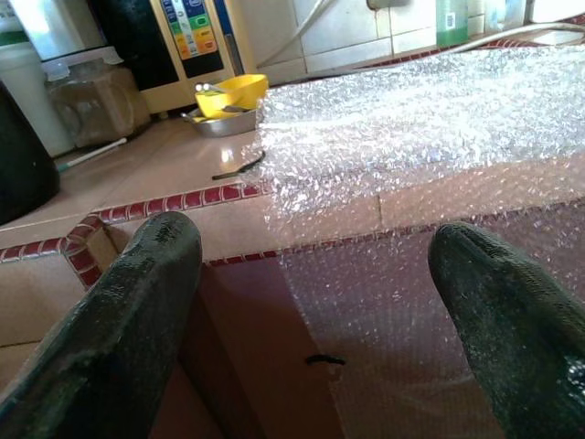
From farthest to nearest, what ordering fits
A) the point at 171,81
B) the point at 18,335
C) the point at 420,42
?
the point at 420,42, the point at 171,81, the point at 18,335

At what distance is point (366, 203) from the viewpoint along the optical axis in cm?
33.3

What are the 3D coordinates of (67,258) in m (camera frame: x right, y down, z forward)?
(-0.215, 0.038, 0.346)

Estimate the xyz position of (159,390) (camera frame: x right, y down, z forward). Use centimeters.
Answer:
(-2.7, 3.4, 7.3)

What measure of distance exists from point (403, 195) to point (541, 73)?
0.183m

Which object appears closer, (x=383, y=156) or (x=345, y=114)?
(x=383, y=156)

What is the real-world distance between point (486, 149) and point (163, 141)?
1.557 feet

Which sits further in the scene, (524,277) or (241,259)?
(241,259)

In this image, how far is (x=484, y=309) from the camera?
7.4 centimetres

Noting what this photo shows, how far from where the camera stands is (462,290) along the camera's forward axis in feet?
0.272

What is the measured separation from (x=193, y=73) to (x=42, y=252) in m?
0.452

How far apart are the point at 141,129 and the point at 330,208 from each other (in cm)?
48.3

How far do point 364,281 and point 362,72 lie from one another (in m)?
0.248

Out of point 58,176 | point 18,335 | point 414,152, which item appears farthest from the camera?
point 58,176

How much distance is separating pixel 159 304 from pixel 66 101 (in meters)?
0.665

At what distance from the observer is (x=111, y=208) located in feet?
1.278

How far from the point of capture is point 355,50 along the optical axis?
81.6 centimetres

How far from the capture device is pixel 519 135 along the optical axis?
301mm

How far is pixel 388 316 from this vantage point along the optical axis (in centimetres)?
45.4

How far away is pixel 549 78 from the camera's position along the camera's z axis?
0.339 metres

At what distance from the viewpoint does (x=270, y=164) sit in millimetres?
355

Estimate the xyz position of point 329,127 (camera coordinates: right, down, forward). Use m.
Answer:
(0.035, -0.094, 0.379)

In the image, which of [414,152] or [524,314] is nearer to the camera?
[524,314]
